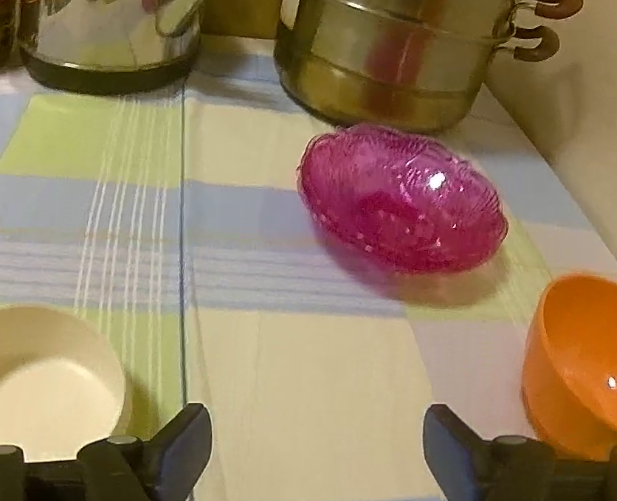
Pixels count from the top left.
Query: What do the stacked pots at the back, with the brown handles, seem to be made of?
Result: Shiny metal
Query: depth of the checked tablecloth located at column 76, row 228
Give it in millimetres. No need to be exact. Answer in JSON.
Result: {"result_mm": 413}
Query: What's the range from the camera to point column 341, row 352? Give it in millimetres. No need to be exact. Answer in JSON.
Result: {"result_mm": 380}
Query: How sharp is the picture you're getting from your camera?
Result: It's a little soft and grainy, but the main objects are still easy to make out.
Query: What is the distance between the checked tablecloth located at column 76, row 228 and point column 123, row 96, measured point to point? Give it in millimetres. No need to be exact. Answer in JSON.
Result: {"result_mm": 217}
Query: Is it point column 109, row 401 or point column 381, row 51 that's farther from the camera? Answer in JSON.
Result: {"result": "point column 381, row 51"}
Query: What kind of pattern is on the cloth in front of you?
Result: Pastel checks and stripes
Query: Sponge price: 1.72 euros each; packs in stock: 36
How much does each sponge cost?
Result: Each sponge costs 1.72 euros.
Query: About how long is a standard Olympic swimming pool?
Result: An Olympic swimming pool is 50 metres long.
